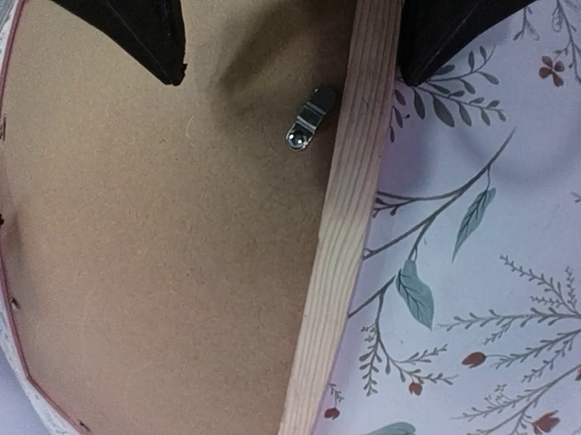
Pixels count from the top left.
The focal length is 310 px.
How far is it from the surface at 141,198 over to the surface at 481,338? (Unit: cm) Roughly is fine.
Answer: about 15 cm
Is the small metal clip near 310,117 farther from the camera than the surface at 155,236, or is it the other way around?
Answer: the surface at 155,236
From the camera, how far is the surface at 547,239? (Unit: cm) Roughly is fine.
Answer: about 9 cm
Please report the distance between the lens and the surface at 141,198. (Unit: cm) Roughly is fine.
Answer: about 13 cm
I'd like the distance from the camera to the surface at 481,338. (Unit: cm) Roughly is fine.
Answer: about 10 cm
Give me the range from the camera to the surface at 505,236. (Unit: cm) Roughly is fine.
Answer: about 9 cm
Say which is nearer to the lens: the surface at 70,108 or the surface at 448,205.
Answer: the surface at 448,205
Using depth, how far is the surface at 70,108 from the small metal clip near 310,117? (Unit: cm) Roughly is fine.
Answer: about 14 cm
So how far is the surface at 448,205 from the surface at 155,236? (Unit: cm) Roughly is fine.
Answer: about 12 cm
